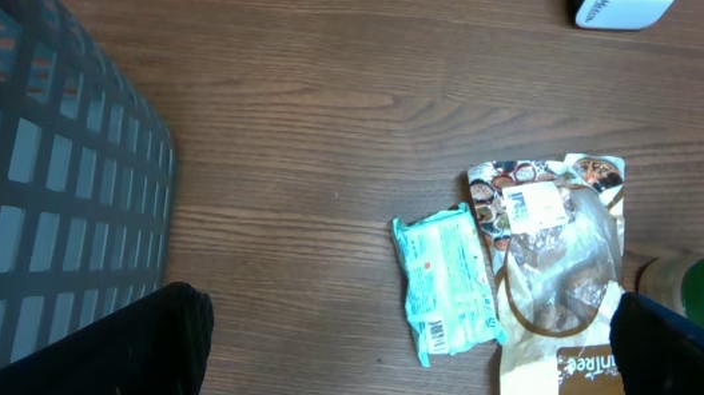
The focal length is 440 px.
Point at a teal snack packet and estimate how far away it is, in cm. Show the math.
Position in the image: (450, 312)
Endpoints: (427, 218), (461, 351)
Apparent span = √((461 − 427)² + (351 − 218)²) = 137 px
True span ≈ 11.3 cm
Distance from the camera = focal length × true span ÷ apparent span = 440 × 11.3 ÷ 137 = 36.3 cm
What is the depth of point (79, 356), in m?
0.062
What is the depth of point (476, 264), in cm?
36.4
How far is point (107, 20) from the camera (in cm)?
42.2
